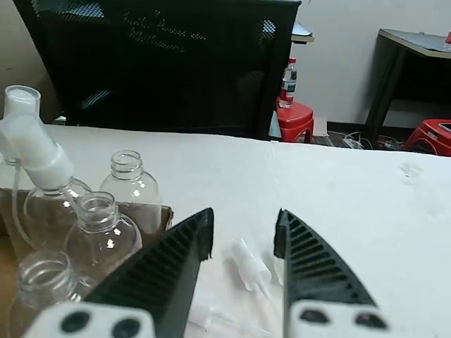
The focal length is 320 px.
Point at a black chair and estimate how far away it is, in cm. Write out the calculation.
Pixel: (177, 63)
Opposite edges: (46, 70), (283, 70)
Apparent size = 283 - 46 = 237 px
Physical size: about 40.7 cm
Distance = focal length * physical size / apparent size = 320 * 40.7 / 237 = 55.0 cm
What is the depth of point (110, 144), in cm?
43.6
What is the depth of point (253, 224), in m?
0.319
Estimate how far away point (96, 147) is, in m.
0.427
